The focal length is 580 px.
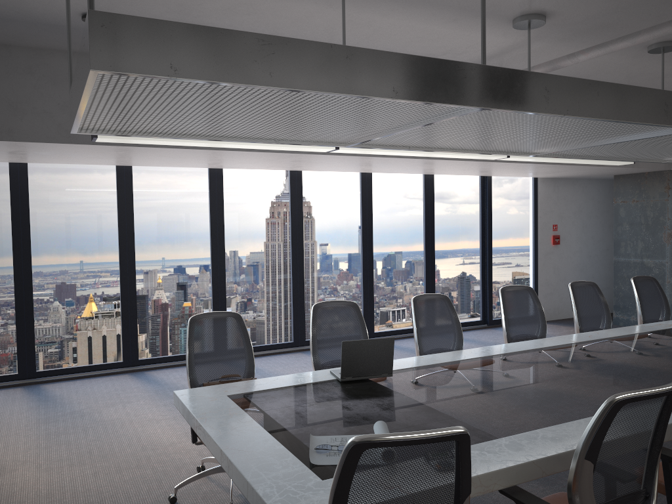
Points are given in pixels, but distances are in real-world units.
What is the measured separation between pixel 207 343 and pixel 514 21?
335 cm

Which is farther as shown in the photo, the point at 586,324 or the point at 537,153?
the point at 586,324

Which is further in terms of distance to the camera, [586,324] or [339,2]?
[586,324]

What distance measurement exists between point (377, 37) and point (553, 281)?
7.01m

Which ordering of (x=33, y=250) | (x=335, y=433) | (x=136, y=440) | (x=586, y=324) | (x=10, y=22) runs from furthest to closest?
(x=33, y=250) → (x=586, y=324) → (x=136, y=440) → (x=10, y=22) → (x=335, y=433)

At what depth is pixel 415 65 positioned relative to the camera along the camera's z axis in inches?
96.2

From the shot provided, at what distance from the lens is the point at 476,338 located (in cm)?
897

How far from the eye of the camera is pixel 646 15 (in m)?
4.48

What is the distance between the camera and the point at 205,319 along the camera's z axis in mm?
4159

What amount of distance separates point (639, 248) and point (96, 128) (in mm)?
8913

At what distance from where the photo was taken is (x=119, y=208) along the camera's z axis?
23.5ft

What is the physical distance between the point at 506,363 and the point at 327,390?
1434 mm

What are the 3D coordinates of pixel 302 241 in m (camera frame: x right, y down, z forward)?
(-0.48, -0.15, 8.30)

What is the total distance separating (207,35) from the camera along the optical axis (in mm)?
2045

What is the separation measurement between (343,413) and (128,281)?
15.9 ft

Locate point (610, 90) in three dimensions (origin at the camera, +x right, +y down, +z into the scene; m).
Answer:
(1.41, -0.83, 2.99)

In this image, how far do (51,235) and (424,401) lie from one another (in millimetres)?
5305

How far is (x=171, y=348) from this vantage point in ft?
24.7

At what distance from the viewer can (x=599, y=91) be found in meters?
2.95

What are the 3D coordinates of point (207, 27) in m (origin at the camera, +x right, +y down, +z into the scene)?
(-0.45, -0.79, 2.04)

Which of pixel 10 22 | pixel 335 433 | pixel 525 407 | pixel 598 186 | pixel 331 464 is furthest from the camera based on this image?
pixel 598 186

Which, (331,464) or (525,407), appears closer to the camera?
(331,464)

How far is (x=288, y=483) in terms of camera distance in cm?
232
